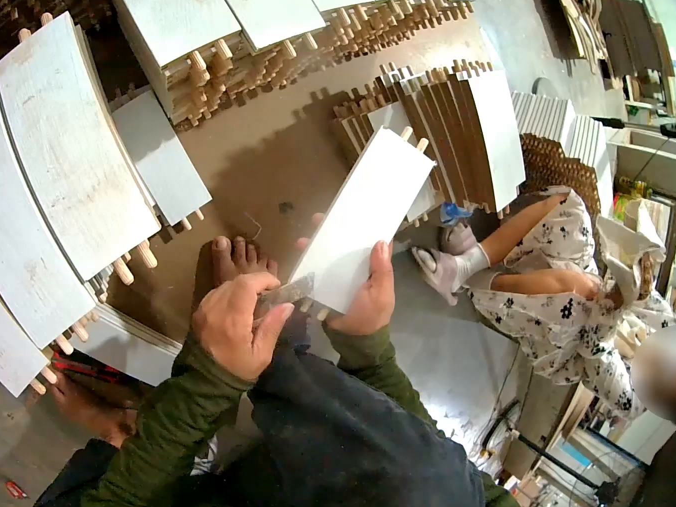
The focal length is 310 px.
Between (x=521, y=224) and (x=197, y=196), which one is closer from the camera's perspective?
(x=197, y=196)

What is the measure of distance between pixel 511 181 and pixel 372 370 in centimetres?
33.0

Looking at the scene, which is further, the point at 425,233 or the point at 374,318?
the point at 425,233

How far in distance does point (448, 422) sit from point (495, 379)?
0.367 m

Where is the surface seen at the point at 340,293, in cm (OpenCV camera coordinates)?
(0.2, 3.8, 29.0)

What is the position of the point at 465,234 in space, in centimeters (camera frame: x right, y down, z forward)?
(35.1, -5.5, 79.9)

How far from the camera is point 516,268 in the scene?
74.9 centimetres

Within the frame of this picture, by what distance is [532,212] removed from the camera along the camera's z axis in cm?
65.7

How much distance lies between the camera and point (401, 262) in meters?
0.789

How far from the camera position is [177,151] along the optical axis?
336 mm

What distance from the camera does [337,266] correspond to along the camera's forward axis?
11.20 inches

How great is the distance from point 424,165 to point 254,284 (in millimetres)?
194

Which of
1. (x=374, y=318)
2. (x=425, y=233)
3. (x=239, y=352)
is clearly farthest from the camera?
(x=425, y=233)

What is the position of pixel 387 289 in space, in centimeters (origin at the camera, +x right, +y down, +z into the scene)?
(4.5, 3.2, 27.6)

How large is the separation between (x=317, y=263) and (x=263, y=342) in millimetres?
86

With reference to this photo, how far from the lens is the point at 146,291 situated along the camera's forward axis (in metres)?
0.379

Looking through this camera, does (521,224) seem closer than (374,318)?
No

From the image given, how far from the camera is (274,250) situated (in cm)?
46.8

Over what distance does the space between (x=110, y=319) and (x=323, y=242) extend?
0.316 m

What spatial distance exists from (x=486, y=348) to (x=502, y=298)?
66.2cm

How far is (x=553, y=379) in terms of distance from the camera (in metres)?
0.724

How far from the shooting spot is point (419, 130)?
0.424m

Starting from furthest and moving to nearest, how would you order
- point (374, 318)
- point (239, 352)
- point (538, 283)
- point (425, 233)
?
1. point (425, 233)
2. point (538, 283)
3. point (374, 318)
4. point (239, 352)
